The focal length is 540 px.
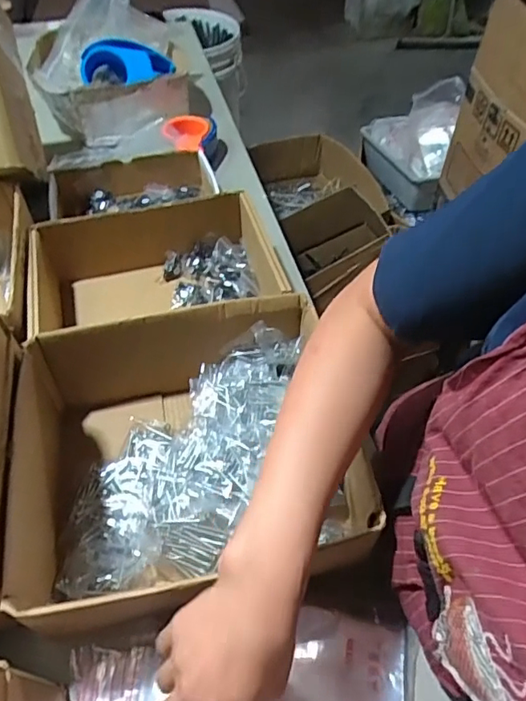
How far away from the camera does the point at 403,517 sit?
43.7 centimetres

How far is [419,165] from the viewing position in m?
1.609

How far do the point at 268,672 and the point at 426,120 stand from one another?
1.650 metres

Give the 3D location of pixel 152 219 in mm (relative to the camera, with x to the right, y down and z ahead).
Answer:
(-150, -178, 732)

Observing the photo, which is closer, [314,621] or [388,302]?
[388,302]

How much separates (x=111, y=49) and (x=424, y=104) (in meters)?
1.056

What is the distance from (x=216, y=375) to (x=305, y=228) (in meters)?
0.810

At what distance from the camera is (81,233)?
72.5 cm

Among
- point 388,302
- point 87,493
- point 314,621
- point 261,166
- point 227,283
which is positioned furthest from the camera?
point 261,166

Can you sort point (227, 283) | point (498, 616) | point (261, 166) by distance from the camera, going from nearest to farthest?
point (498, 616) < point (227, 283) < point (261, 166)

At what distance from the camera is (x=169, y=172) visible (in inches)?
34.73

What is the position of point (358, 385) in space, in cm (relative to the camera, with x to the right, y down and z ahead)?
(7.2, 2.6, 40.2)

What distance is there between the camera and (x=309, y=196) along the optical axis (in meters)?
1.767

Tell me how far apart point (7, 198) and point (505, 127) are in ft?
2.739

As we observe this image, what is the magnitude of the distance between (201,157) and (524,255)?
685mm

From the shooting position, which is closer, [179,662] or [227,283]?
[179,662]

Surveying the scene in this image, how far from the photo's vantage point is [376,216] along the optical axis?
1.296 metres

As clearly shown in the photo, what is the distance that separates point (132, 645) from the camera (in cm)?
46.9

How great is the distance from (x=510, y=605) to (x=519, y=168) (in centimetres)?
23.6

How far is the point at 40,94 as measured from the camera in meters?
0.957

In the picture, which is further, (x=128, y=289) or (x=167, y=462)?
(x=128, y=289)

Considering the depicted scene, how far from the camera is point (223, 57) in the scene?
4.893 ft

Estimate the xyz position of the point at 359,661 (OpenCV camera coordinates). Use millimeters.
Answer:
(82, 265, 459)
